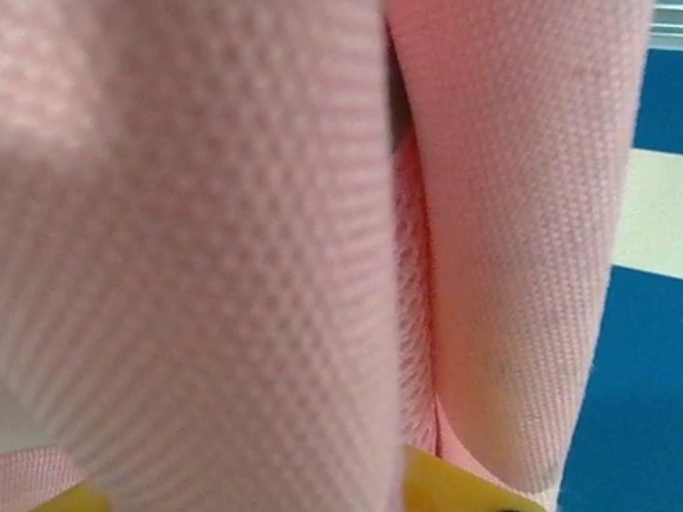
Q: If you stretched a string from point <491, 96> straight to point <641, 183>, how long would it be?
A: Roughly 62.3 centimeters.
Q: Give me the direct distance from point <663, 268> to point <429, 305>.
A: Roughly 59.9 centimeters.
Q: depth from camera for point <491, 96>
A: Roughly 6.5 centimeters.
